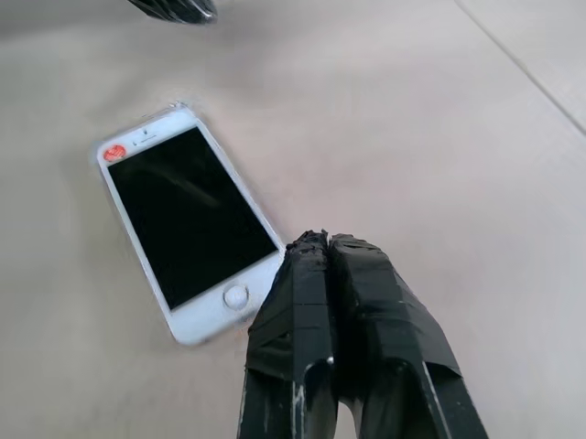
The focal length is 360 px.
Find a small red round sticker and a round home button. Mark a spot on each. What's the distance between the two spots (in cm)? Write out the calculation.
Small red round sticker: at (114, 153), depth: about 18.9 cm
Round home button: at (234, 296), depth: about 15.3 cm
Offset in the image plane: about 9.6 cm
Depth offset = 18.9 - 15.3 = 3.6 cm
Total distance = sqrt(offset in the image plane^2 + depth offset^2) = sqrt(9.6^2 + 3.6^2) = 10.3 cm
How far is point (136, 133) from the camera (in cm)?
19.4
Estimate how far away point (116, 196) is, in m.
0.176
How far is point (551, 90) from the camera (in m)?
0.194
